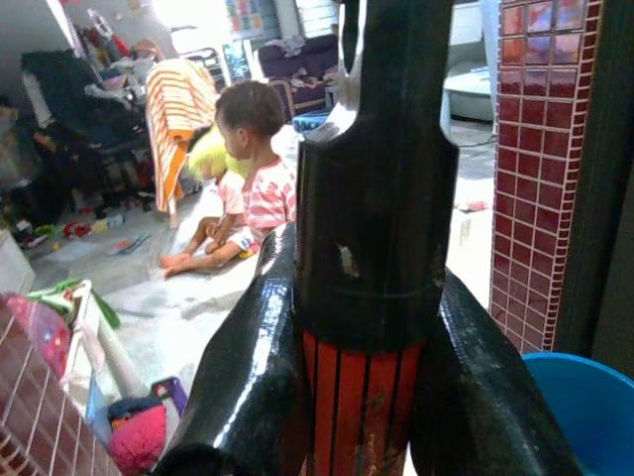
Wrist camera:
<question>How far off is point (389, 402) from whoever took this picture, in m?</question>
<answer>0.063 m</answer>
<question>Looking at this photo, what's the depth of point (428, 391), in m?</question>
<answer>0.061 m</answer>
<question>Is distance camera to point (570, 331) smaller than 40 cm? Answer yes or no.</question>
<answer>no</answer>
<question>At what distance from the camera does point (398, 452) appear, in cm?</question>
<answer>6.9 cm</answer>
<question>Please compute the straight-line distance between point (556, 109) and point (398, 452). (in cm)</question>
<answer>77.2 cm</answer>
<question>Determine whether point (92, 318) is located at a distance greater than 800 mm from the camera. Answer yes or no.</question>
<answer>yes</answer>
